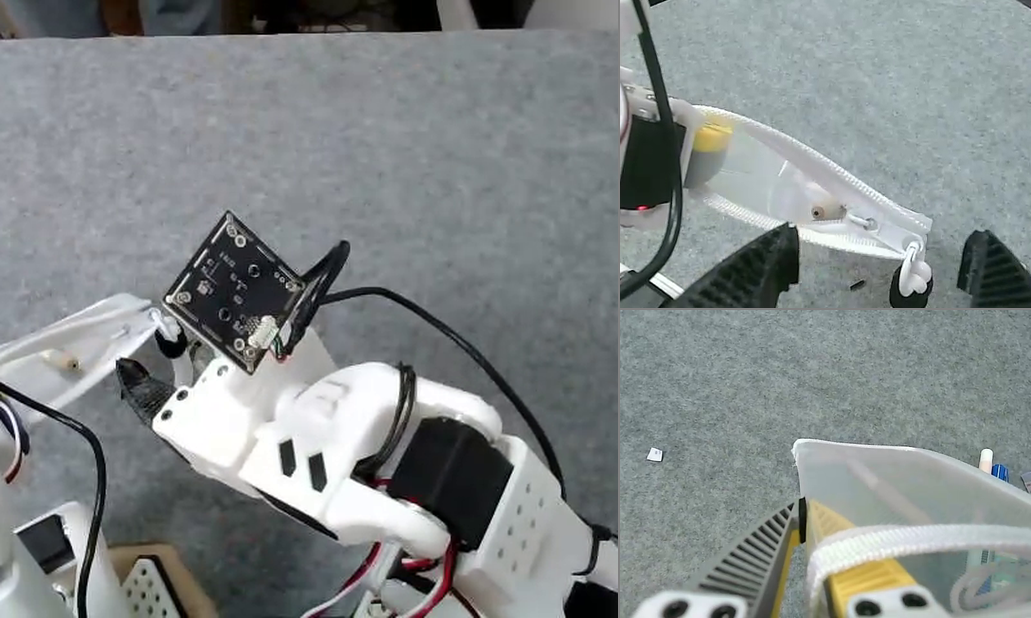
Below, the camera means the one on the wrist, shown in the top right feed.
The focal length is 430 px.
- I want to know how far pixel (981, 121) is from pixel (737, 266). Use centimeters. Roughly is fine. Leave out the unit.
= 34
- Find which of pixel (846, 41) and pixel (886, 173) lies farther from the camera.
= pixel (846, 41)
- Is pixel (981, 121) nearer the camera than pixel (1017, 240), or is it the reverse?
= pixel (1017, 240)
- From the camera, how far is pixel (946, 227)? Use centimeters. Roughly is fine. Leave out the unit.
= 35
- If I'm looking through this camera, how far away is pixel (635, 258)? Use centimeters. Roughly is fine. Leave out the unit.
= 36
- please estimate depth for pixel (737, 266)
Use centimeters. Roughly is fine. Leave out the unit.
= 11
- What is the Euclidean distance between pixel (946, 227) and pixel (886, 173)? Use centimeters. Roughly is fine. Leave out the unit.
= 7
